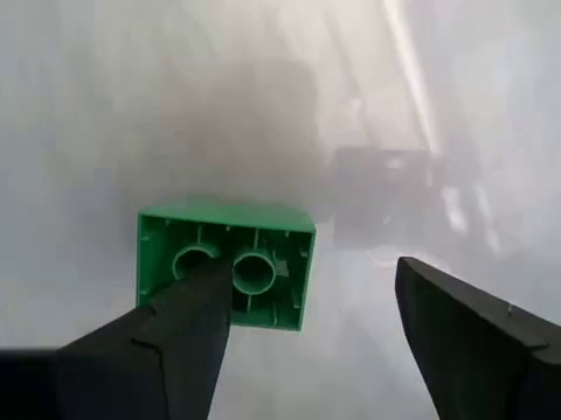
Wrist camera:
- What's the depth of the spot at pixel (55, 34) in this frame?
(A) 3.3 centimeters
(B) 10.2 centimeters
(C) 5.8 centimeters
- B
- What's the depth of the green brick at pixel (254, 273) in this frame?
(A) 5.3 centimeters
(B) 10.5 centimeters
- B
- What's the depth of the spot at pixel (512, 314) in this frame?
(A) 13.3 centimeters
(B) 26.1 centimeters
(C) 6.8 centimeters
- C
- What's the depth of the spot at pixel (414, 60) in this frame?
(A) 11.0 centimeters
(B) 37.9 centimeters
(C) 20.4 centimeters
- A
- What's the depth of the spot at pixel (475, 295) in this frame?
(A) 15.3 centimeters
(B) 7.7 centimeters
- B
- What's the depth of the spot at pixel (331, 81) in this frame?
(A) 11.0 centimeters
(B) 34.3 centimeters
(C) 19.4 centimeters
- A
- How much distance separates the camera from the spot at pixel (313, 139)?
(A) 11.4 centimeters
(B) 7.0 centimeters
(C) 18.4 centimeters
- A
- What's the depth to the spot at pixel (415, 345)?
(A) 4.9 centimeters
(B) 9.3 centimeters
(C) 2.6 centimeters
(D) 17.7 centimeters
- B
